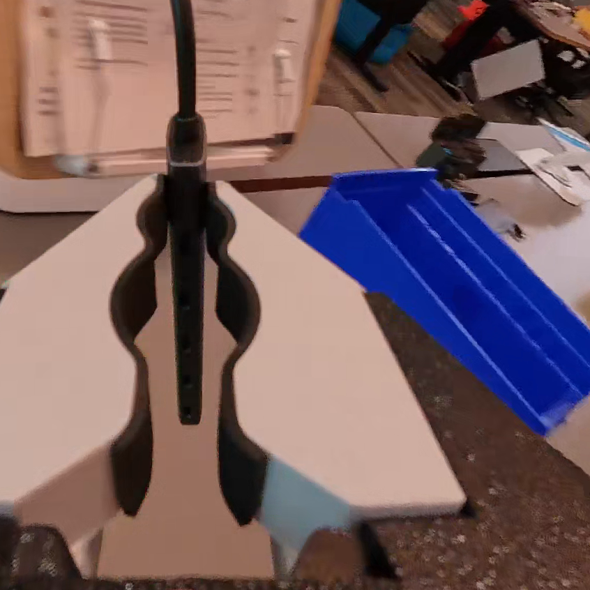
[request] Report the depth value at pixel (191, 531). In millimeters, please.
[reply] Approx. 369 mm.
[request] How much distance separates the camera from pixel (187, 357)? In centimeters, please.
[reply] Approx. 15.6 cm.
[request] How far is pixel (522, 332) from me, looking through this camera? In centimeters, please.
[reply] Approx. 68.2 cm.
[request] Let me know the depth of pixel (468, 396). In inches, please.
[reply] Approx. 3.3 in.
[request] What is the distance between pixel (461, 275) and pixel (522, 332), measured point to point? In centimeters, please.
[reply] Approx. 8.7 cm.
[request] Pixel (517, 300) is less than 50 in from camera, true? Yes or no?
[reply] Yes.
